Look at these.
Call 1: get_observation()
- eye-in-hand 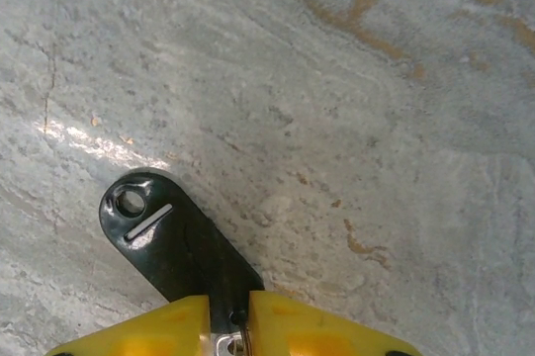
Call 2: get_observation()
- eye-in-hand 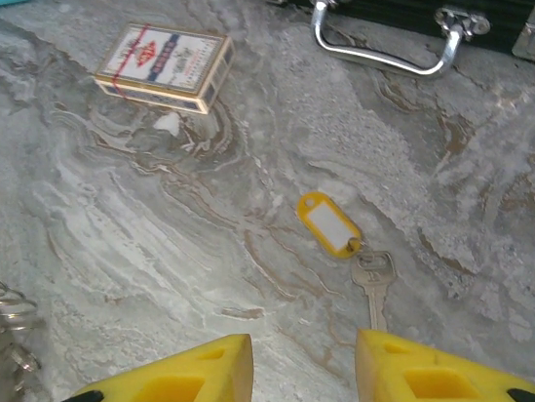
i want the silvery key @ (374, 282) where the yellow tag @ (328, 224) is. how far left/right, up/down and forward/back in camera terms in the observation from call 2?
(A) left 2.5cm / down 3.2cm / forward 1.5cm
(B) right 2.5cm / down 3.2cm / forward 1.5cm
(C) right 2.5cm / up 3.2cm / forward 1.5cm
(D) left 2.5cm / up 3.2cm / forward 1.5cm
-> D
